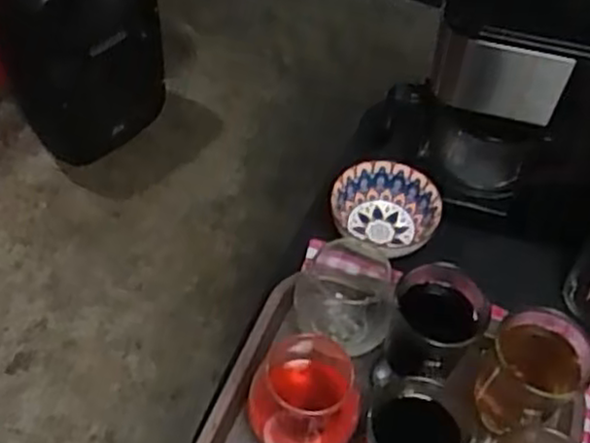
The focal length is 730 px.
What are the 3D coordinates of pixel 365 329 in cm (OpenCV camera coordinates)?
(6.6, 10.1, 68.4)

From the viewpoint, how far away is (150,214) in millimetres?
1584

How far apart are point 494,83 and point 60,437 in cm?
102.2

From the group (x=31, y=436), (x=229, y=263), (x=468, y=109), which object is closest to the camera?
(x=468, y=109)

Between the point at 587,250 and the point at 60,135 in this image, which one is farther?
the point at 60,135

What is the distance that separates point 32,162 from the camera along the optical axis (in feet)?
5.26

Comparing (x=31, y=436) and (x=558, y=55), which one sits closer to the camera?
(x=558, y=55)

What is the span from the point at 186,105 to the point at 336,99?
0.36m

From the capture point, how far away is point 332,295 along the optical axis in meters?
0.70

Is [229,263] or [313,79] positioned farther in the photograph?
[313,79]

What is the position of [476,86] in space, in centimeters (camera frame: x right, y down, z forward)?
(16.1, -11.9, 64.3)

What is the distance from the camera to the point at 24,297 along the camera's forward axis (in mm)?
1449

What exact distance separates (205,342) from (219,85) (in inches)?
27.13

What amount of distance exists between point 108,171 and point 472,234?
110.5 cm

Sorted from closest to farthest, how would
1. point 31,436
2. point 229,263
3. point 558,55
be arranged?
point 558,55 → point 31,436 → point 229,263

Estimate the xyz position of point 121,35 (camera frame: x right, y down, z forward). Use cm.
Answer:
(-34.8, -37.4, 145.4)

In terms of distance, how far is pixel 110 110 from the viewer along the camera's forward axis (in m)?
1.59

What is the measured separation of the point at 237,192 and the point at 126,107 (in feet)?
1.01

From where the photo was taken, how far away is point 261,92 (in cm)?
177.4

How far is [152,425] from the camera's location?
1319mm

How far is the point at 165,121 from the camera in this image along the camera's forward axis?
1.74 m

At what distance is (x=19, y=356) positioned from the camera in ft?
4.48

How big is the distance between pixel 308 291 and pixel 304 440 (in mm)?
148
